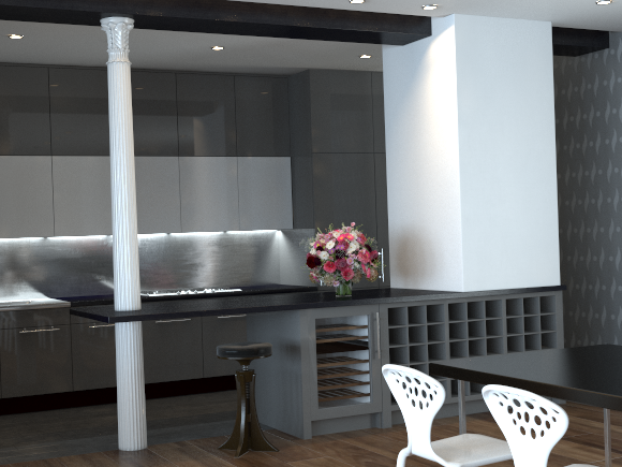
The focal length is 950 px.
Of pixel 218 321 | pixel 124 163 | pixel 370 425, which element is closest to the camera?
pixel 124 163

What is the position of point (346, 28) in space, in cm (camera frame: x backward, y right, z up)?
(-701, 26, 150)

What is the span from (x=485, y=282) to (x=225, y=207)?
2.93 m

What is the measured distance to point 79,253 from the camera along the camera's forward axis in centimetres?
881

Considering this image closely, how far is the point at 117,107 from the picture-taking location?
6322 millimetres

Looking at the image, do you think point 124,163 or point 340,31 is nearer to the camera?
point 124,163

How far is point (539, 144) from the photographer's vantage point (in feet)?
24.6

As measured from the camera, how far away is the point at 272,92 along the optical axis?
938 centimetres

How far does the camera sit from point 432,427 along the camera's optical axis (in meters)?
6.80

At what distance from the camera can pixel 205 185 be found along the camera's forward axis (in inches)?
355

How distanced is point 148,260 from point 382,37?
328cm

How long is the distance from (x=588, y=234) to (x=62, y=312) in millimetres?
4615

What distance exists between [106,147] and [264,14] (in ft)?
8.33

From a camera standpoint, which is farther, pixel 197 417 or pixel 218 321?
pixel 218 321

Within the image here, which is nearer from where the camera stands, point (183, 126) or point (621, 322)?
point (621, 322)

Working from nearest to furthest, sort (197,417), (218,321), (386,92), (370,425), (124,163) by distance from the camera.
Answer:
(124,163) < (370,425) < (197,417) < (386,92) < (218,321)

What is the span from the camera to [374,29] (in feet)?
23.4

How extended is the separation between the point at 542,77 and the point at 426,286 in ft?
6.06

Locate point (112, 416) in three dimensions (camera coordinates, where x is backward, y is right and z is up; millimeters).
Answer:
(-7585, -1605, -1471)

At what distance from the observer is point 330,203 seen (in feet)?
30.1

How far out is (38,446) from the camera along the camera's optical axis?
6.52 meters

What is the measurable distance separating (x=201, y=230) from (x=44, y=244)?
1.46 metres

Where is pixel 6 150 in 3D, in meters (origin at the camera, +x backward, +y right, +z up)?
(-8.15, -2.64, 0.72)
